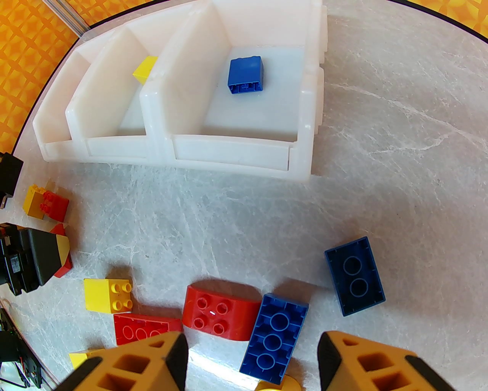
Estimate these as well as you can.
**Question:** If the dark blue lego near (354, 275) were packed so it is in the same image column as the red arch, would that mean pushing it right?
**Answer:** no

**Question:** Knock the upturned blue lego near (274, 338) into the dark blue lego near (354, 275): which way does the dark blue lego near (354, 275) go on camera, right or left?
**Answer:** right

